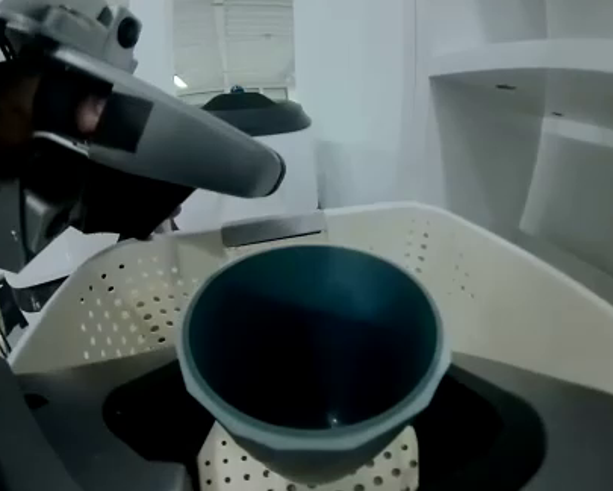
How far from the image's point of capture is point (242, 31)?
2.516 metres

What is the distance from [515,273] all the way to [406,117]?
137 mm

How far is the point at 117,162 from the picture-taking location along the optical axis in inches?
2.63

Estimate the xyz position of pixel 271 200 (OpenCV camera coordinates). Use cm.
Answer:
(-10.8, -13.7, 69.4)

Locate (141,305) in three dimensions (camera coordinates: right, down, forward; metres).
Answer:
(-0.116, 0.043, 0.141)

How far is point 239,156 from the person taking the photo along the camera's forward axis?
0.274 feet

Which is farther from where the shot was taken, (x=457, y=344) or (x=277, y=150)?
(x=277, y=150)

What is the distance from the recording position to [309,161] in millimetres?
716

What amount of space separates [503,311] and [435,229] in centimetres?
7.7

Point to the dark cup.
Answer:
(312,337)

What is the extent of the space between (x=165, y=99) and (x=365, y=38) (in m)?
0.758

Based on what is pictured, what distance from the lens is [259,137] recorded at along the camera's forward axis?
0.600 m

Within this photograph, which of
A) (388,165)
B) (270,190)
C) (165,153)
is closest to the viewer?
(165,153)

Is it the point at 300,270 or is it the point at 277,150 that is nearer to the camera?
the point at 300,270

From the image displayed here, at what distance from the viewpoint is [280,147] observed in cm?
63.7

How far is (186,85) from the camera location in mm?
3775

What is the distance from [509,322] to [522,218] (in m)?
0.250

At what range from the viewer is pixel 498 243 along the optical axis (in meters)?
0.112

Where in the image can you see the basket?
[562,306]
